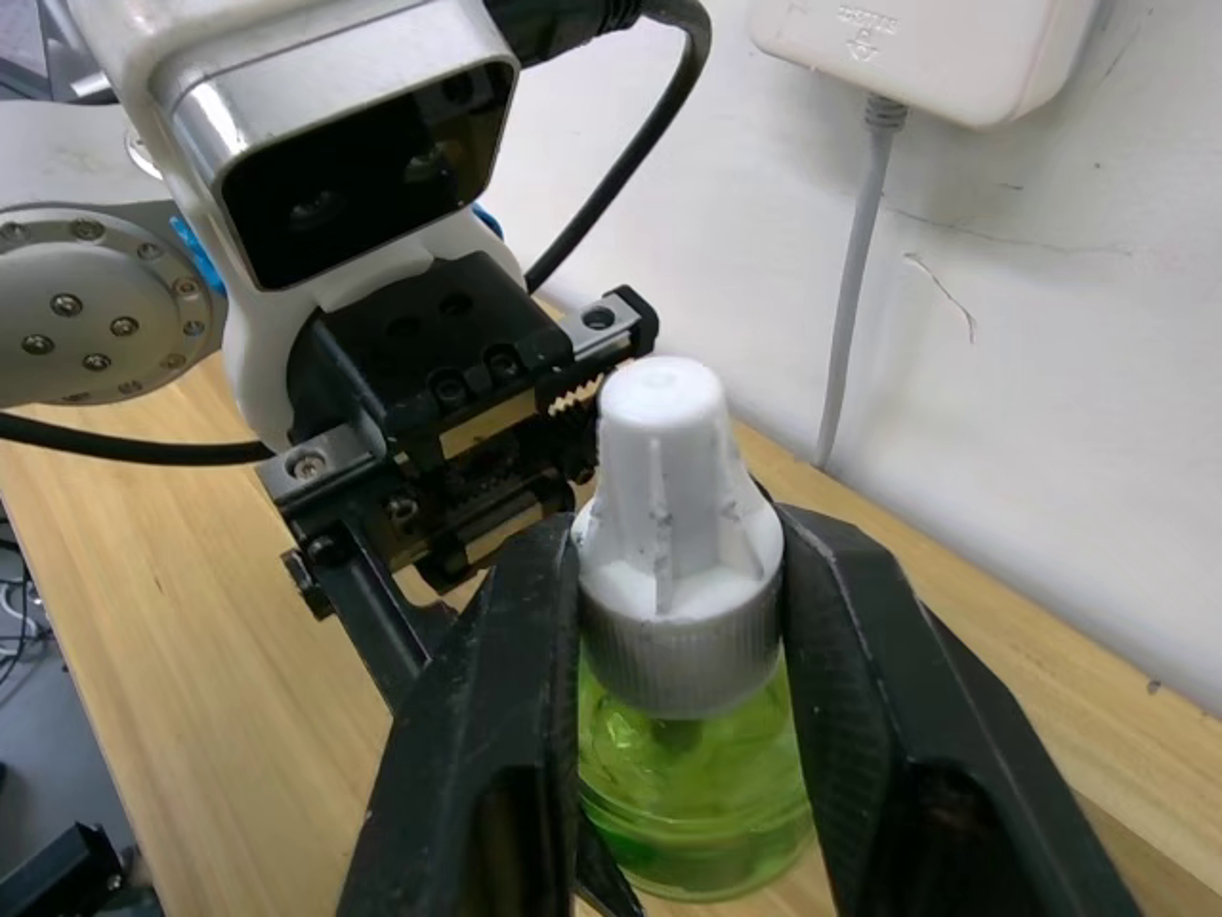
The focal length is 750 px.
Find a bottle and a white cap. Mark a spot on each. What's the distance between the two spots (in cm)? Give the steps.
Bottle: at (694, 791), depth ≈ 9.7 cm
White cap: at (676, 535), depth ≈ 8.2 cm
Gap across the image ≈ 3.5 cm
Depth gap = 9.7 − 8.2 = 1.5 cm
Total distance = √(gap across the image² + depth gap²) = √(3.5² + 1.5²) = 3.8 cm
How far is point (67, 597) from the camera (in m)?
0.324
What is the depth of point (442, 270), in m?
0.139
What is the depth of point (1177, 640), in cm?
26.4
